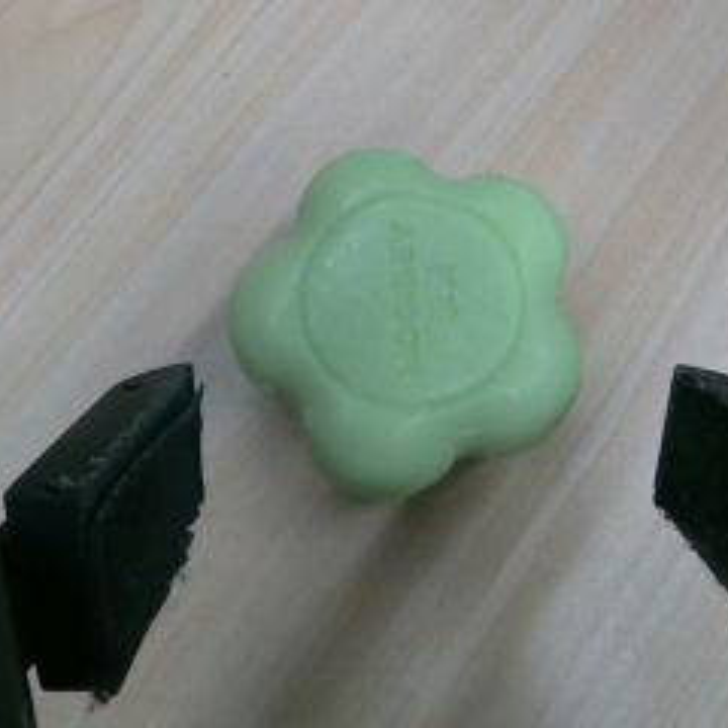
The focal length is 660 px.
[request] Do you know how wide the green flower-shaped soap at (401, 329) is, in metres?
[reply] 0.057 metres, roughly.
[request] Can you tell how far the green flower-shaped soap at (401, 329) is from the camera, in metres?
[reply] I'd say 0.110 metres.
